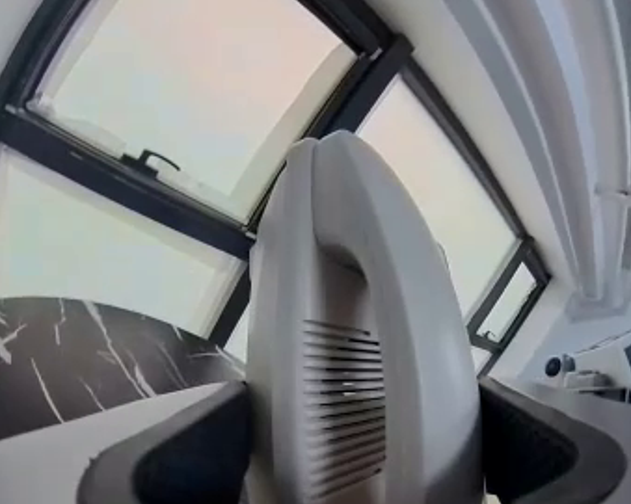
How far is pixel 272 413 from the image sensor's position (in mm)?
92

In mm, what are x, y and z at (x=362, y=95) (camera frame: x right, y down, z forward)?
(141, -522, 851)

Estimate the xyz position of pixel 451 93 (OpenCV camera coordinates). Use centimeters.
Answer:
(52.3, -64.1, 94.4)

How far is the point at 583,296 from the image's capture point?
7.877ft

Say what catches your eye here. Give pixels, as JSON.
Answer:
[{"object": "handset", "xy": [363, 384]}]

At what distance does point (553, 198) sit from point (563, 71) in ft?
2.452

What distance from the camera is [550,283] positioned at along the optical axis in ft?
6.906

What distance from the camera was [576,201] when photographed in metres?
1.277

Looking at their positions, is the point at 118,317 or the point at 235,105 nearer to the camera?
the point at 118,317

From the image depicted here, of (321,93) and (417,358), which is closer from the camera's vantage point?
(417,358)

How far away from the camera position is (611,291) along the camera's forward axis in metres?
1.911

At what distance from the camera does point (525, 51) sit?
27.88 inches

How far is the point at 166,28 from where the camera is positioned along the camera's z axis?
2.154 feet

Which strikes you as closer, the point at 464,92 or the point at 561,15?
the point at 561,15

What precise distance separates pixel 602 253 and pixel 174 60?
2807 mm

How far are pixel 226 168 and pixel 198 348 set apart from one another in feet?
1.835

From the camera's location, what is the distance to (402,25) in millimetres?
751

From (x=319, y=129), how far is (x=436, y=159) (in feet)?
2.073
